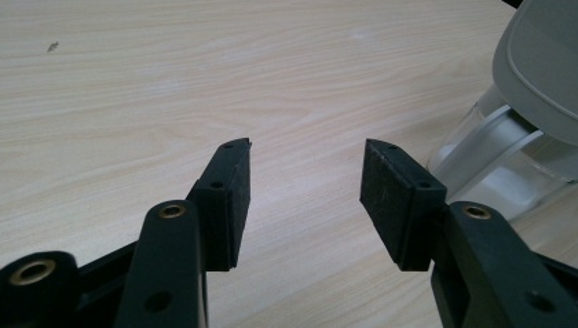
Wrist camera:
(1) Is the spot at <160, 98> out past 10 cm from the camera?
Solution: Yes.
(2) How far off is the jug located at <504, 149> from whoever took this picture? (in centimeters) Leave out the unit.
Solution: 15.4
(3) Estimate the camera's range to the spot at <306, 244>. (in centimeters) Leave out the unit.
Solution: 18.9
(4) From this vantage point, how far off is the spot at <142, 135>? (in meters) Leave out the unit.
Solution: 0.220
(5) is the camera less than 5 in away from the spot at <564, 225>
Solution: No.
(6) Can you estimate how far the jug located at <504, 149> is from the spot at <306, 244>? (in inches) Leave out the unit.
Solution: 4.8
